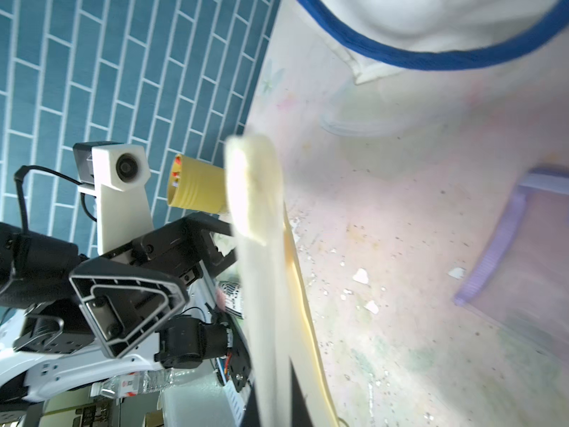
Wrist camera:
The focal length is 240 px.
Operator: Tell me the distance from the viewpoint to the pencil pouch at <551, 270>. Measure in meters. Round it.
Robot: 0.19
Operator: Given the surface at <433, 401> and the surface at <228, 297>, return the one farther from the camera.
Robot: surface at <228, 297>
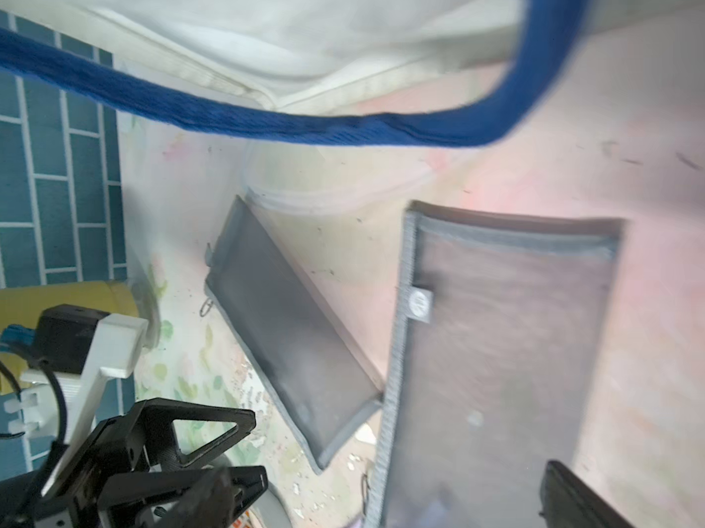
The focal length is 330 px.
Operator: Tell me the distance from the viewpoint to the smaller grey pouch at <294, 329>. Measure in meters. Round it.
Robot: 0.31
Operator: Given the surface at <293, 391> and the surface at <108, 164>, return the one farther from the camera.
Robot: surface at <108, 164>
